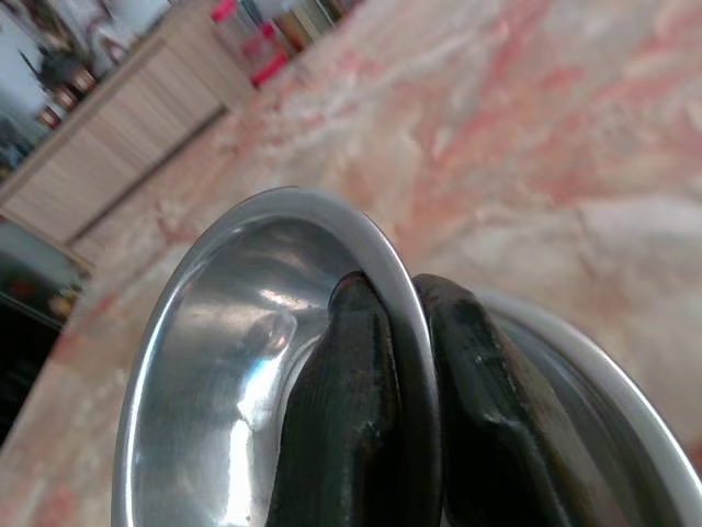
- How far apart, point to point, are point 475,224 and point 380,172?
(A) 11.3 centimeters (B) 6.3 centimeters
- (A)
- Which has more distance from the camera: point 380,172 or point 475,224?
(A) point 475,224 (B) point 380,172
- (B)
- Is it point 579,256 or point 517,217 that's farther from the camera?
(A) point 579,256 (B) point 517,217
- (B)
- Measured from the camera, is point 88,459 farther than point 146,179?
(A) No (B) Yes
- (A)
